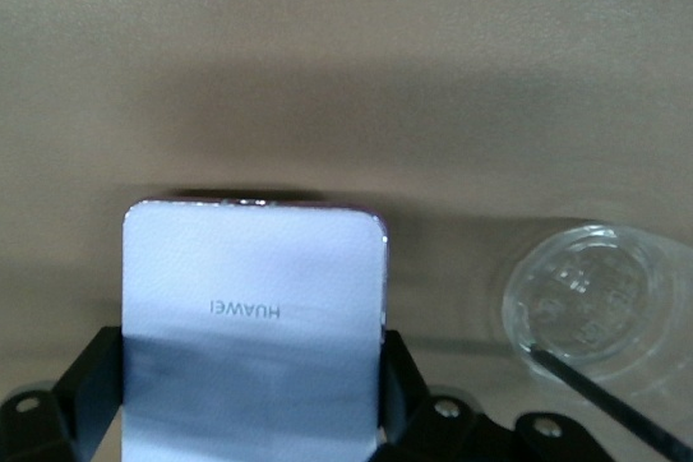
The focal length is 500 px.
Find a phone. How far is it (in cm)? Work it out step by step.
Position in the image: (254, 296)
Endpoints: (122, 334), (381, 336)
Span in the image = sqrt((381 - 122)^2 + (336 - 334)^2) = 259 px
Actual span: about 7.3 cm
Distance = focal length * actual span / span in the image = 500 * 7.3 / 259 = 14.1 cm
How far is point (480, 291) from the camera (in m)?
0.175
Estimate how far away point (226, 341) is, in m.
0.137
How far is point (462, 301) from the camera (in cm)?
17.6
